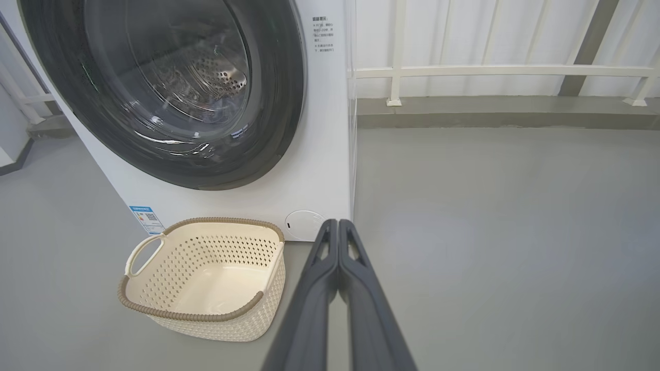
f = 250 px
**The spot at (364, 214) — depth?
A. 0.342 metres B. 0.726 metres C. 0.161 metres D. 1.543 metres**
B.

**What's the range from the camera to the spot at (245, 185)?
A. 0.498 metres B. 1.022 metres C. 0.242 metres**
A.

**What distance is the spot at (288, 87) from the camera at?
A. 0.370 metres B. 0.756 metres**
A.

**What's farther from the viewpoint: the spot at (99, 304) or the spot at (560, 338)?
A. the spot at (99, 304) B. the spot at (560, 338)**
A.

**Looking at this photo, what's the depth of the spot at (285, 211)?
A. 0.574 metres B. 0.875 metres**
A.

